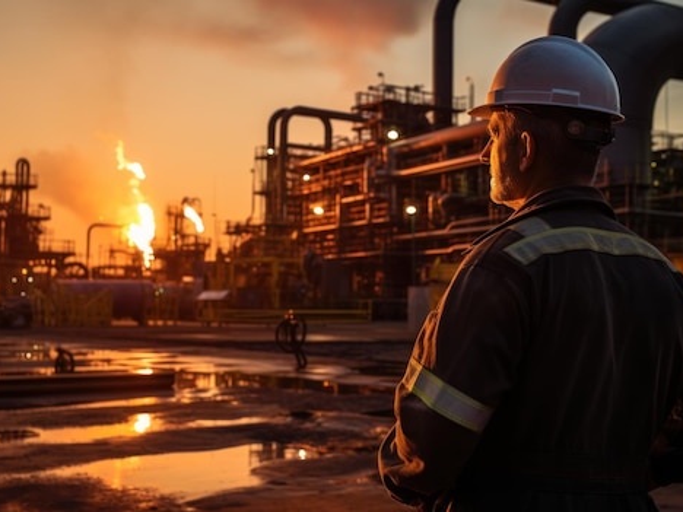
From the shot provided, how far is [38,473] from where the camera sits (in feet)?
26.6

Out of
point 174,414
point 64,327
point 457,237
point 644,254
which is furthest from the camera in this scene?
point 457,237

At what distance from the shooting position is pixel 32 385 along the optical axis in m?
14.6

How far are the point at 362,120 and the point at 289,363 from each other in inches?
2092

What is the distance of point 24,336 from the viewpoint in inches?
1353

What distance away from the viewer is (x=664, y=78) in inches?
1414

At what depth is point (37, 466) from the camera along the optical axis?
27.7 ft

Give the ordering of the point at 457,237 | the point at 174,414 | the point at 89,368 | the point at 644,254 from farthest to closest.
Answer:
1. the point at 457,237
2. the point at 89,368
3. the point at 174,414
4. the point at 644,254

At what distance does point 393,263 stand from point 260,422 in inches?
1956

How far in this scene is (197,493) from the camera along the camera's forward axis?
7361 millimetres

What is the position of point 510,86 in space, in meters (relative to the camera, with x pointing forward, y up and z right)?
(2.43, 0.39, 0.38)

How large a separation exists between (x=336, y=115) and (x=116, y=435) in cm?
6889

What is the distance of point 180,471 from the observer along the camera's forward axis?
8.29 m

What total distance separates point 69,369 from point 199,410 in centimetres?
620

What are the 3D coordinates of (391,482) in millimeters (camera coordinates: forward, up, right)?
(2213, -472, 105)

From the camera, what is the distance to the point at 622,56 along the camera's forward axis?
111 ft

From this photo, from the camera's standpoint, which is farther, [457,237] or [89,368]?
[457,237]

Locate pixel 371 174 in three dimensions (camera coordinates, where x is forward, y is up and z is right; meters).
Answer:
(60.76, 4.68, 1.71)

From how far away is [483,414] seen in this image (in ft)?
6.77

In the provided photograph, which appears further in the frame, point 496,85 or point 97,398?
point 97,398

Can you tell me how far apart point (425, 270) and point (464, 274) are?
154 ft

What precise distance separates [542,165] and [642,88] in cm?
3415

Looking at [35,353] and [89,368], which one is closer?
[89,368]
